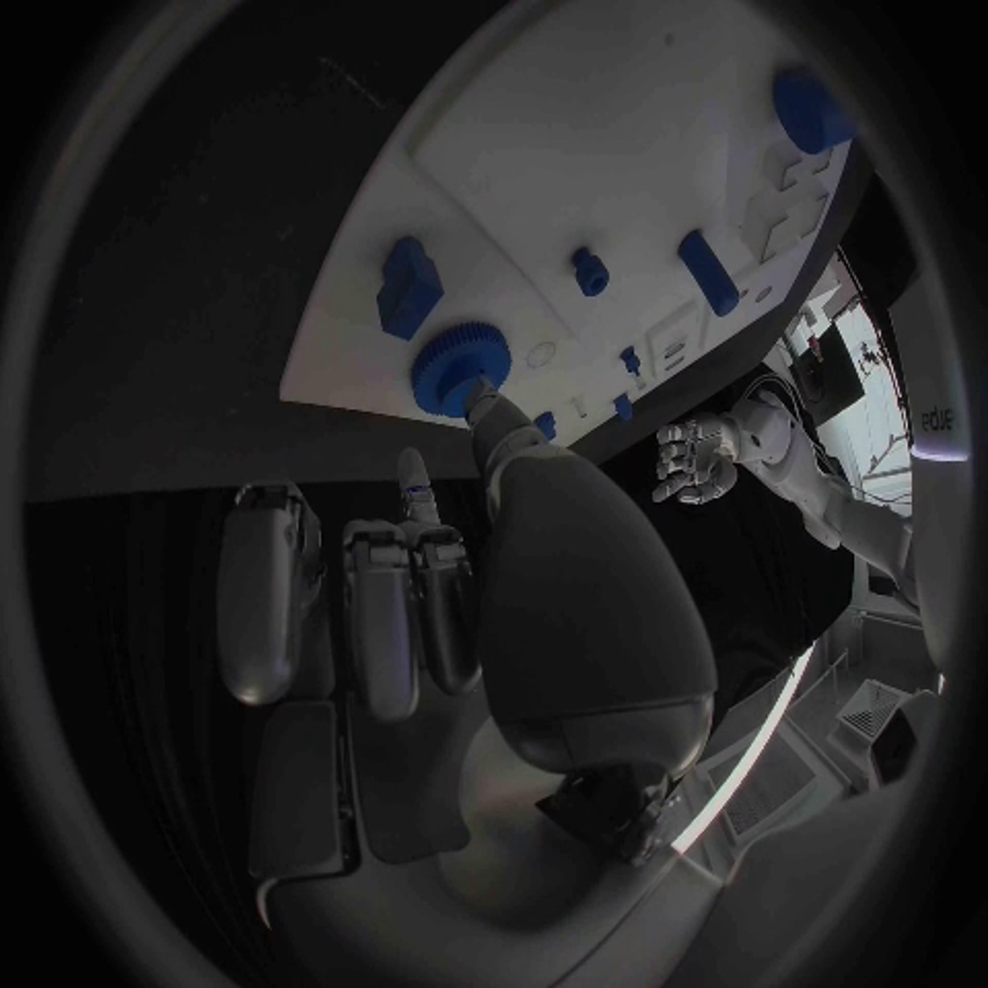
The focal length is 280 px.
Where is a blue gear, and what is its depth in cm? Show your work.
Pixel: (447, 365)
Opposite edges: (419, 401), (499, 334)
Size in the image = sqrt((499 - 419)^2 + (401 - 334)^2) = 104 px
True size: about 5.3 cm
Distance from the camera = focal length * true size / size in the image = 280 * 5.3 / 104 = 14.3 cm
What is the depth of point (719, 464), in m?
0.330
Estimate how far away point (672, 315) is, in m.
0.174
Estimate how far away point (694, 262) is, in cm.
9.8
